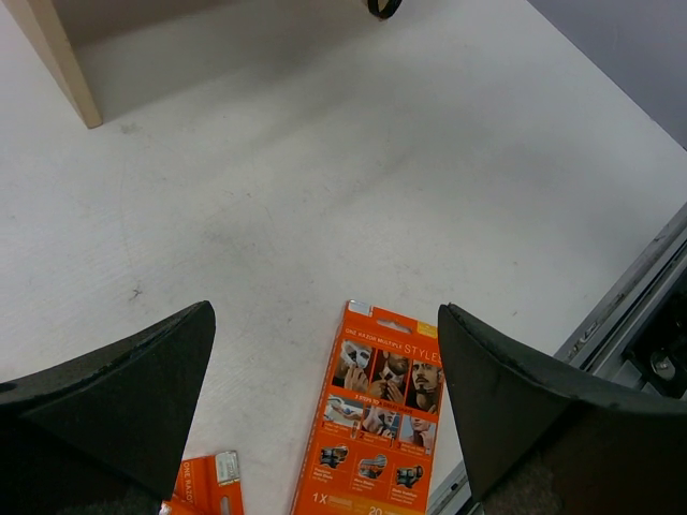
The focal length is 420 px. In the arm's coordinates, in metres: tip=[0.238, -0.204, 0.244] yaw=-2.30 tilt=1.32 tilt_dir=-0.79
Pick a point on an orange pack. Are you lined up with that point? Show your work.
Orange pack: pixel (368, 460)
Where the gripper would land, going straight down: (274, 393)
Gap right in the image ≈ 0.074 m
Gap up in the image ≈ -0.052 m
Image right, in the arm's axes = (cos(yaw), sin(yaw)) = (cos(-2.30), sin(-2.30)) = (-0.666, -0.746)
Image up, in the arm's axes = (-sin(yaw), cos(yaw)) = (0.746, -0.666)
Move = gap right * image right + gap up * image up = 0.074 * (-0.666, -0.746) + (-0.052) * (0.746, -0.666) = (-0.088, -0.021) m
Target = tip + move = (0.238, -0.204) + (-0.088, -0.021) = (0.150, -0.225) m
Distance to move = sqrt((-0.088)^2 + (-0.021)^2) = 0.090 m
Lined up (within 0.02 m)? 0.090 >= 0.02, so no
